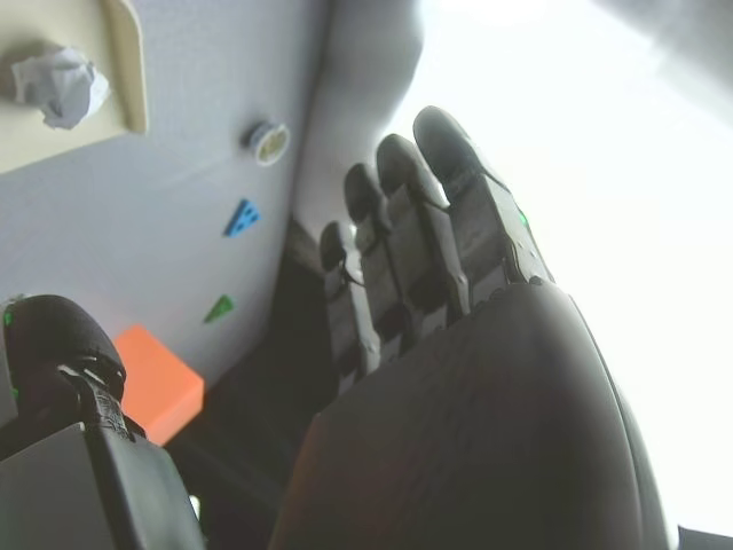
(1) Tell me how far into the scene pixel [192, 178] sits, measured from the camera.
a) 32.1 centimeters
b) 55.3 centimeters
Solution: a
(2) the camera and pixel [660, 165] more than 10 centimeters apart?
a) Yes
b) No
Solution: a
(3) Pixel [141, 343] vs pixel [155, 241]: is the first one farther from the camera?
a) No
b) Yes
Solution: b
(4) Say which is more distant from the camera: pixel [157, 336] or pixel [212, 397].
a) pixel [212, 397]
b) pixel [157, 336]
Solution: a
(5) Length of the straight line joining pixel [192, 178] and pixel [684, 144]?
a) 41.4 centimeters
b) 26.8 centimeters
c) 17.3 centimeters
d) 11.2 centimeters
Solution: a
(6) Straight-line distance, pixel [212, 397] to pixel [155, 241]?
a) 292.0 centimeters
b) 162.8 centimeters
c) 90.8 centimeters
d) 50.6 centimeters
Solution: d
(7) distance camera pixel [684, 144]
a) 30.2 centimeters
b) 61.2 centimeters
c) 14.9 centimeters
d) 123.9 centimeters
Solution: a
